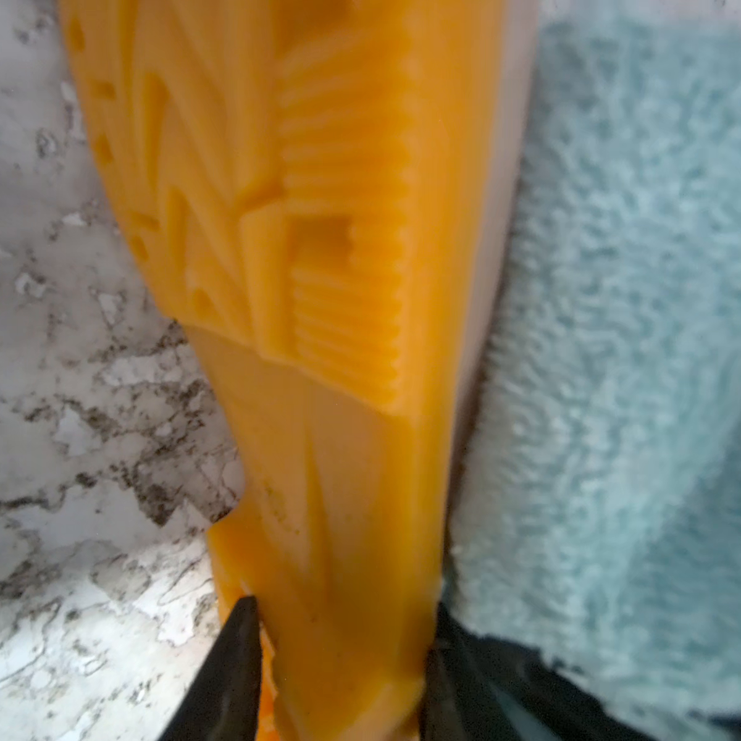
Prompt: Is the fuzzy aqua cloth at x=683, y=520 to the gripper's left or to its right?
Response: right

